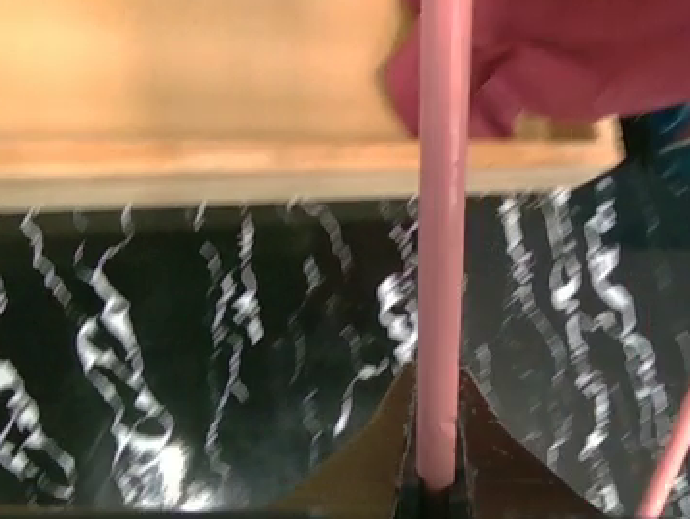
the spot at pixel x=523, y=491 camera depth: 3.3 inches.
the spot at pixel x=8, y=431 camera depth: 14.4 inches.
the spot at pixel x=164, y=76 camera depth: 17.1 inches.
the spot at pixel x=116, y=284 camera depth: 15.8 inches.
the spot at pixel x=615, y=97 camera depth: 16.3 inches.
